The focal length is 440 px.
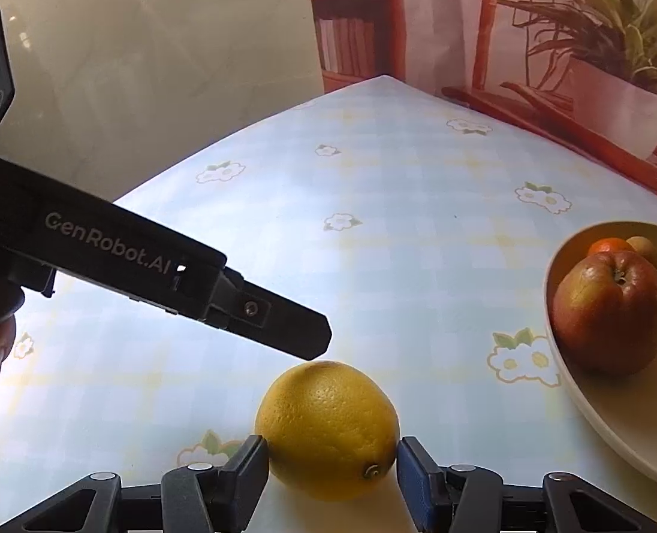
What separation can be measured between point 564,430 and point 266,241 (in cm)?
22.7

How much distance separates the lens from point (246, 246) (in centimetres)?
31.6

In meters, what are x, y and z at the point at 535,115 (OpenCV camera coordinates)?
(0.261, -0.204, 0.513)

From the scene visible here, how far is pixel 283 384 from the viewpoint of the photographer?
0.461ft

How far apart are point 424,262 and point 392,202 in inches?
2.76

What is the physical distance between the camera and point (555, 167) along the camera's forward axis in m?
0.362

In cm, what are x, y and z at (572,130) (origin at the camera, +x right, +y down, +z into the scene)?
(29.6, -17.9, 47.9)

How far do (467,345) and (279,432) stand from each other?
136 mm

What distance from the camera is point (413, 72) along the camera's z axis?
2.013ft

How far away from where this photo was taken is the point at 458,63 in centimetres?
56.1

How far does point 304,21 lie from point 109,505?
98.1cm

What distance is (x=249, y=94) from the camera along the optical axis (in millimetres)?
963

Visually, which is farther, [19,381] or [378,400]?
[19,381]

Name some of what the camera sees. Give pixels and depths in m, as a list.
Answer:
- red apple (612, 313): 0.172 m
- large lemon (327, 430): 0.125 m

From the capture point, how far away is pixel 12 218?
84 mm

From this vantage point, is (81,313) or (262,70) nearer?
(81,313)

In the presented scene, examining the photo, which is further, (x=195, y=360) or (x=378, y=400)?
(x=195, y=360)

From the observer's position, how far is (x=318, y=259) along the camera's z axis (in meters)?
0.295
